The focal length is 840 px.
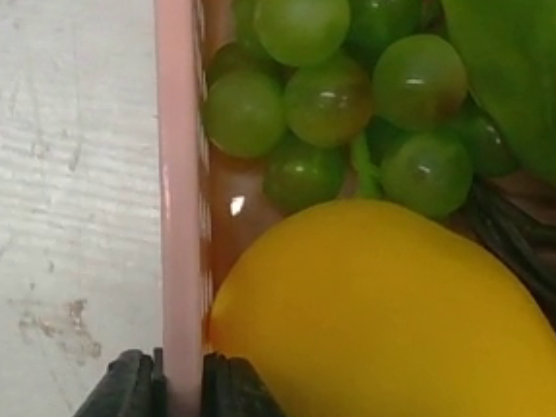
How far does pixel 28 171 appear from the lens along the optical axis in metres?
0.208

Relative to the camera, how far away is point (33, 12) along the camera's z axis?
0.211 metres

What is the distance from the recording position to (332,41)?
6.54 inches

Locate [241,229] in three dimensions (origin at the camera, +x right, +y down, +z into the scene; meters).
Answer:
(-0.009, 0.005, 0.192)

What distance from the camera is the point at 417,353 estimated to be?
0.140 metres

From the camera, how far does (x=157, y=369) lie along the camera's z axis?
13.0cm

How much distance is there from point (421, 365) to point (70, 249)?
0.339ft

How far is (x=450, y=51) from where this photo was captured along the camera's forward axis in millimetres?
172

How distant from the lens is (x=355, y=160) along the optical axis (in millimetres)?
180

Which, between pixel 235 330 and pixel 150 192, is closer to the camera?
pixel 235 330

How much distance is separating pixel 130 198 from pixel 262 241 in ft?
0.192

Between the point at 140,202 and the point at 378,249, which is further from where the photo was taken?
the point at 140,202

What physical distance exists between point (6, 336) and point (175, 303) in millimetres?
93

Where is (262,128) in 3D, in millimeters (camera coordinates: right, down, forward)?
(-4, -16, 179)

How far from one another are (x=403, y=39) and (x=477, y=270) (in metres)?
0.050

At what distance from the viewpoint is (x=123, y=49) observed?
21.2 centimetres

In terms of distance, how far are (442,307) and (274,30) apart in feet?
0.204

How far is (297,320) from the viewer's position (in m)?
0.147

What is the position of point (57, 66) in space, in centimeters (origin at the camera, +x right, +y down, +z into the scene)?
(-5.6, -3.6, 21.0)

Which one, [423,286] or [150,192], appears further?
[150,192]

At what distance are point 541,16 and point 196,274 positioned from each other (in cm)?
7.7
